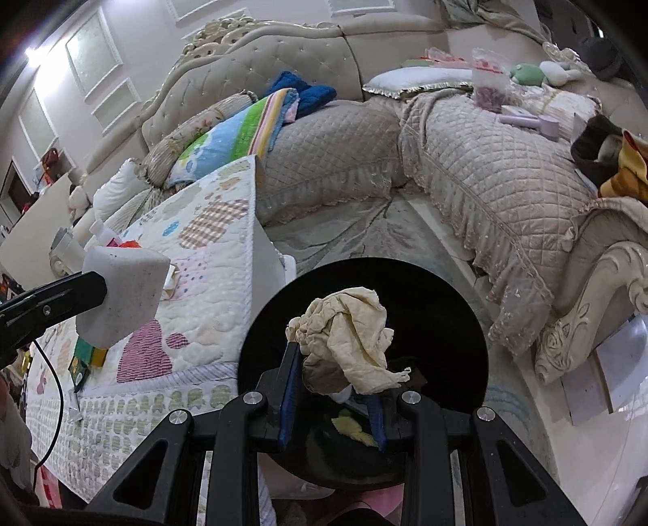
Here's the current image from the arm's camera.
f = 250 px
So how much further back is the point at (227, 396) than the crumpled beige cloth at (348, 336), then? Give it in cm. A rough figure will do.

About 9 centimetres

Looking at this photo, what's the depth of the open bin at (445, 307)? Give it in cm. A rough figure will do.

About 20 centimetres

Could you estimate how far the point at (446, 137) is from the camera? Give it in cm. A rough figure will do.

About 62 centimetres

Please tell me the depth of the point at (256, 431) as seen from the camera. Give it in cm. A rough figure will do.

About 7 centimetres

Depth reading at the point at (310, 266)? Give it in cm. A rough figure will do.

About 93 centimetres

What distance is the point at (148, 111) from the camera at? Give it in cm. A rough figure will do.

About 107 centimetres

